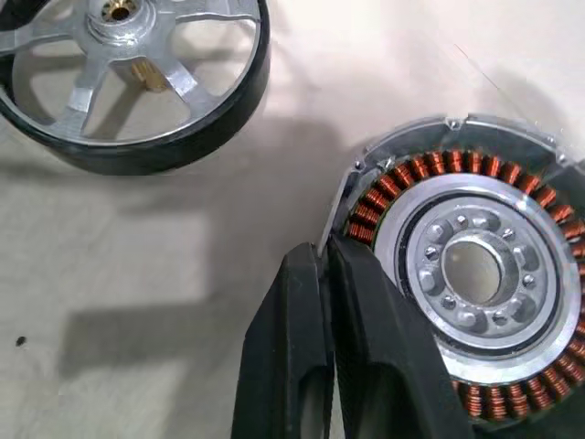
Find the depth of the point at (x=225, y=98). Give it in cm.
Approximately 11.1 cm.

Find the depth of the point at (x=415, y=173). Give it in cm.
Approximately 10.7 cm.

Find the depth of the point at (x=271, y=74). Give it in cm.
Approximately 13.8 cm.

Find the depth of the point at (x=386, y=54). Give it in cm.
Approximately 15.0 cm.

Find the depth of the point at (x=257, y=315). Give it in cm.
Approximately 7.0 cm.

